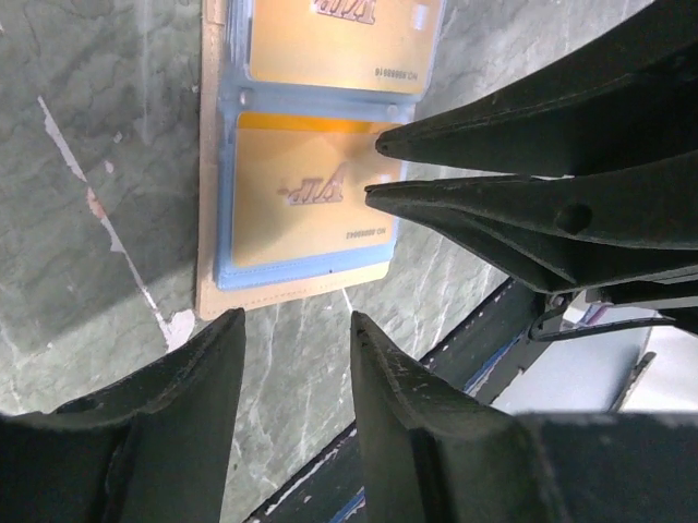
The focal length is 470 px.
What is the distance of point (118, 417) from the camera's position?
0.06 metres

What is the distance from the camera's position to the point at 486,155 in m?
0.17

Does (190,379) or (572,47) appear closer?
(190,379)

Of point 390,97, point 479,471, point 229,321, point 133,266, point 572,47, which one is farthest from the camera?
point 572,47

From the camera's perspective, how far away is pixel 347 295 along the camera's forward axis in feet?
0.76

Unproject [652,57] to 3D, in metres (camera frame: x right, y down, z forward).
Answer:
(0.072, -0.049, 0.117)

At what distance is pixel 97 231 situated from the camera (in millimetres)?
139

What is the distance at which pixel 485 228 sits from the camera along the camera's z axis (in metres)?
0.16

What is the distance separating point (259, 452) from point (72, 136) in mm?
169

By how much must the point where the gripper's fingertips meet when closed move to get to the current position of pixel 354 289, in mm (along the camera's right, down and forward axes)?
(19, -5, 87)

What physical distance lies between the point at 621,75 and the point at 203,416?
128 mm

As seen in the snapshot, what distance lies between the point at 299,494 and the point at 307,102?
0.21 metres

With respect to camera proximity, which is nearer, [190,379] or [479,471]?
[479,471]

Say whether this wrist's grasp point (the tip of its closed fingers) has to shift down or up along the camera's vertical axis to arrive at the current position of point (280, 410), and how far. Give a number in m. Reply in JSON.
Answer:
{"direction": "down", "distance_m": 0.055}

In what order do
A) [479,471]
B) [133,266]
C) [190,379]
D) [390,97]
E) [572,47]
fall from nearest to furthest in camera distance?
1. [479,471]
2. [190,379]
3. [133,266]
4. [390,97]
5. [572,47]

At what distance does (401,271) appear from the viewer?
0.849 ft

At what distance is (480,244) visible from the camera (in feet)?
0.59

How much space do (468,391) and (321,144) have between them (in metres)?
0.26

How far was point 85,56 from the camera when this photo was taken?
12.2 centimetres

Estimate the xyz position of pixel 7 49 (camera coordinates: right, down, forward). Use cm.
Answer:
(-8.4, -5.2, 10.9)

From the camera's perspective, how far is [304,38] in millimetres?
150

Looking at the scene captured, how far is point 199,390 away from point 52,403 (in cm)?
9.6

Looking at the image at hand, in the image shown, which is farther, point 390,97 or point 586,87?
point 390,97

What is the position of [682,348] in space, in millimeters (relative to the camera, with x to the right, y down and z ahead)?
(608, 159, 897)

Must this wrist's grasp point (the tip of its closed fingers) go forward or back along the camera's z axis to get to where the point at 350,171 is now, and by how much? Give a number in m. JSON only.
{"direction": "forward", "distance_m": 0.041}

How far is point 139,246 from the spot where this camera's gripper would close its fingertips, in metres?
0.06

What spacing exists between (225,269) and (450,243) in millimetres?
158
